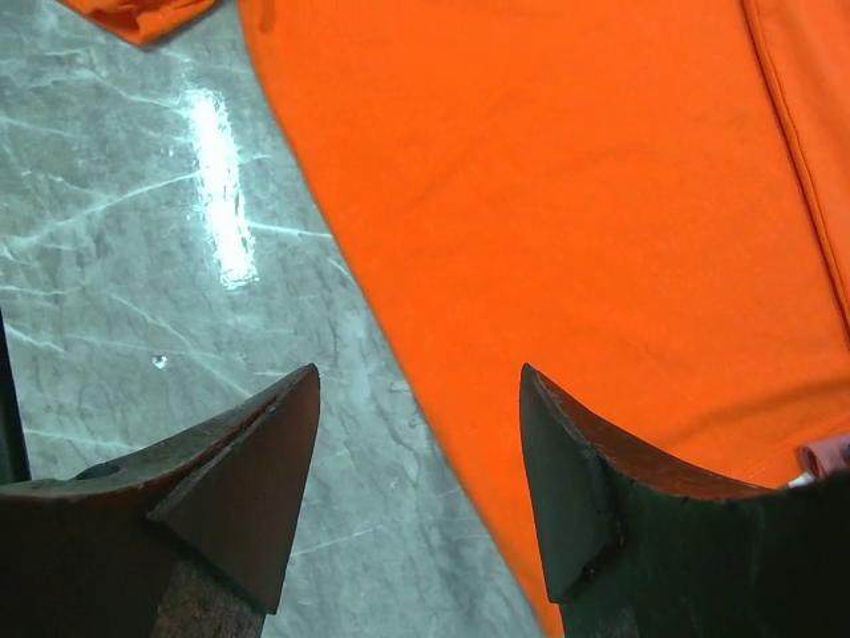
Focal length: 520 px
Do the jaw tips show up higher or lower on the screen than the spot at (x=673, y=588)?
The jaw tips are higher in the photo.
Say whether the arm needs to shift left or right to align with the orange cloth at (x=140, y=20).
Left, I think.
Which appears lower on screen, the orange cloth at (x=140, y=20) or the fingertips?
In the picture, the fingertips appear lower than the orange cloth at (x=140, y=20).
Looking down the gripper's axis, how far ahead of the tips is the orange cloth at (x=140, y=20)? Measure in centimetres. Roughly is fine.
21 cm along the approach axis.
